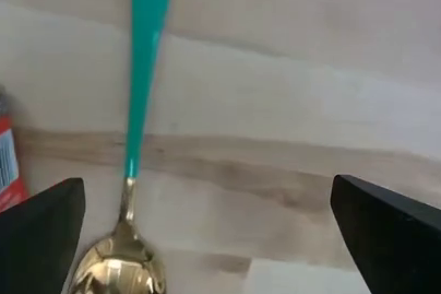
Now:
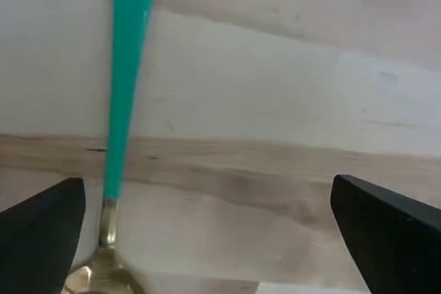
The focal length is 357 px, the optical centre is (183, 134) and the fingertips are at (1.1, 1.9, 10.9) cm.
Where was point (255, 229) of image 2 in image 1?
[247, 211]
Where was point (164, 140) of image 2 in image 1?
[170, 137]
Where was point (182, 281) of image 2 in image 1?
[187, 256]
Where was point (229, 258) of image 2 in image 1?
[227, 236]
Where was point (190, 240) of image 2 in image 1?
[193, 221]
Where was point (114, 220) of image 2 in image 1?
[132, 199]
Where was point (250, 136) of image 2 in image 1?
[239, 133]
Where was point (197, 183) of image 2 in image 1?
[196, 171]
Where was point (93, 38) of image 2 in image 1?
[116, 56]
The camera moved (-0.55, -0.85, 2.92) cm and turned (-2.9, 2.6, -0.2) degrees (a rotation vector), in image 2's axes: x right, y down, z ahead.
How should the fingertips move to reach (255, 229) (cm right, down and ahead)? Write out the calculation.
Same point in image 1: (247, 211)
Lens distortion: small
Corrected for the turn = (247, 211) rotated by (2.9, -2.6, 0.2) degrees = (230, 192)
Shift in y = 192 - 229 = -37 px
Pixels from centre = 192 - 134 = 58 px
Depth = (focal length * move down - pixels from centre * move ahead) / shift = (357 * (-0.85) - 58 * 2.92) / (-37) = (-303.45 - 169.36) / (-37) = -472.81 / (-37) = 12.8 cm
Right of the camera = (x - centre x) * depth / focal length = (255 - 183) * 12.8 / 357 = 2.6 cm
Down from the camera = (y - centre y) * depth / focal length = (229 - 134) * 12.8 / 357 = 3.4 cm
From the fingertips = (right, down, depth) - fingertips = (2.6, 3.4, 12.8) - (1.1, 1.9, 10.9) = (1.5, 1.5, 1.9) cm
Between the fingers? no
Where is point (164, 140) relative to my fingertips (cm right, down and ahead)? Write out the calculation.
Same point in image 1: (170, 137)
Lens distortion: small
Corrected for the turn = (170, 137) rotated by (2.9, -2.6, 0.2) degrees = (154, 119)
Shift in y = 119 - 140 = -21 px
Pixels from centre = 119 - 134 = -15 px
Depth = (focal length * move down - pixels from centre * move ahead) / shift = (357 * (-0.85) - (-15) * 2.92) / (-21) = (-303.45 - (-43.8)) / (-21) = -259.65 / (-21) = 12.4 cm
Right of the camera = (x - centre x) * depth / focal length = (164 - 183) * 12.4 / 357 = -0.7 cm
Down from the camera = (y - centre y) * depth / focal length = (140 - 134) * 12.4 / 357 = 0.2 cm
From the fingertips = (right, down, depth) - fingertips = (-0.7, 0.2, 12.4) - (1.1, 1.9, 10.9) = (-1.8, -1.7, 1.5) cm
Between the fingers? no
